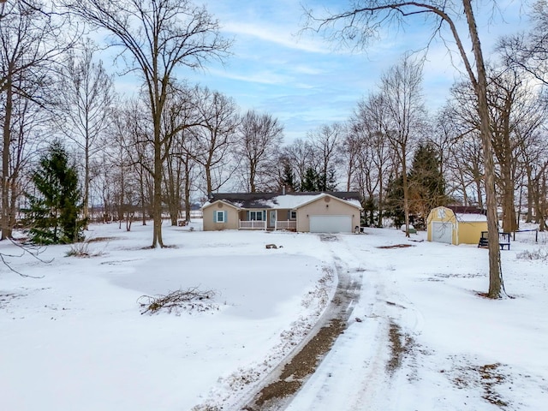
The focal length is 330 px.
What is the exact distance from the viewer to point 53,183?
20.0 meters

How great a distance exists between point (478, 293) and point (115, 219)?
49.9 meters

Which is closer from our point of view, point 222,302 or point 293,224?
point 222,302

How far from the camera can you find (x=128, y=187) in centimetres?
3784

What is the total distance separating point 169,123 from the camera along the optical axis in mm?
30266

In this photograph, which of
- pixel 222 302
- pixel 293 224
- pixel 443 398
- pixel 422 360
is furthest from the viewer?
pixel 293 224

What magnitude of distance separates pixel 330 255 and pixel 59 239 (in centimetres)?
1641

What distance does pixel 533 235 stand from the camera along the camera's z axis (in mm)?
25375

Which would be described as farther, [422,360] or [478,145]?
[478,145]

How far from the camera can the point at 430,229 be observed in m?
23.2

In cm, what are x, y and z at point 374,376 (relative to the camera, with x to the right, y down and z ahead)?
(117, 199, 386)

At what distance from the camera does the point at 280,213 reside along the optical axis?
3234 centimetres

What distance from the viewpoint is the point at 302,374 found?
12.9 ft

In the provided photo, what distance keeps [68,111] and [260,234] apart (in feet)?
64.6

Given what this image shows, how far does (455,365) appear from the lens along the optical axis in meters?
4.18

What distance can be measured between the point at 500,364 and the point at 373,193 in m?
38.0

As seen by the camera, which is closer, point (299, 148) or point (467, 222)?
point (467, 222)

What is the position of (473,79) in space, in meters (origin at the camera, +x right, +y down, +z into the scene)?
(4.76, -3.01, 7.90)

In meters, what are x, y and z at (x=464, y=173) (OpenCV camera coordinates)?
(5.61, -0.95, 9.77)

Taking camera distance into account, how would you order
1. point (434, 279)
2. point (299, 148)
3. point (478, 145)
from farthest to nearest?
point (299, 148), point (478, 145), point (434, 279)

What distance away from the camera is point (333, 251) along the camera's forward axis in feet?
55.6

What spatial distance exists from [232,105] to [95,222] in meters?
24.3

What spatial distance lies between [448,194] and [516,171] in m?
22.6
